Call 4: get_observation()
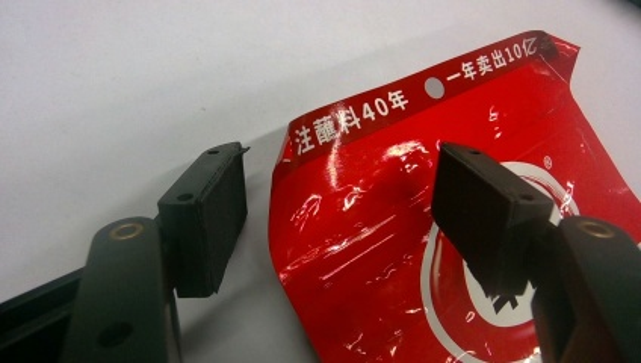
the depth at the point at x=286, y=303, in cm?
Approx. 9.6 centimeters.
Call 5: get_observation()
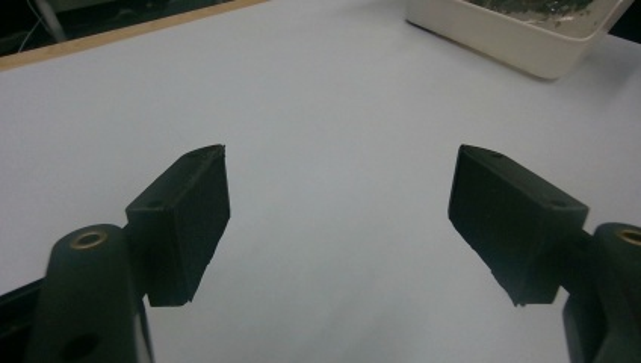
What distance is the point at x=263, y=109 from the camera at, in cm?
Approx. 29.6 centimeters.
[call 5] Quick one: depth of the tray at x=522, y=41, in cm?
Approx. 35.7 centimeters.
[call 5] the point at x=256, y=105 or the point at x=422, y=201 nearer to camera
The point at x=422, y=201.
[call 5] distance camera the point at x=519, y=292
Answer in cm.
Approx. 8.1 centimeters.
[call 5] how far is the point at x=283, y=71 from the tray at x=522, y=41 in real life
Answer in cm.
Approx. 26.4 centimeters.
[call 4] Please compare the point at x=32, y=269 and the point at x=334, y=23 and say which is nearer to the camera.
The point at x=32, y=269.
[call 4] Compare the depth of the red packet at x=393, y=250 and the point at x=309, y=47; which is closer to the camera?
The red packet at x=393, y=250.
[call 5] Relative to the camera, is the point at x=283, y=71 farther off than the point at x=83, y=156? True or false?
True.
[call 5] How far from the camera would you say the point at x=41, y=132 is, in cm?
Approx. 25.6 centimeters.
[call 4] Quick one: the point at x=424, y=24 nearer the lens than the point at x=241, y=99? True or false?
False.
